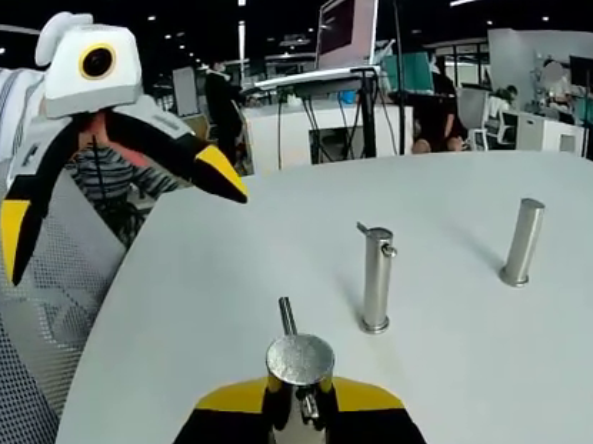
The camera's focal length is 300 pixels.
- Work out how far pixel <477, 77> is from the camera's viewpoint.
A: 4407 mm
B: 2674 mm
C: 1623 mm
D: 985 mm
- A
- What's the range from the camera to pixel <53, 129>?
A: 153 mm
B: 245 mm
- A
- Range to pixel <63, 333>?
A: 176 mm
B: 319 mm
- A
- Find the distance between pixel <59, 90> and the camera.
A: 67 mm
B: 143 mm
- B
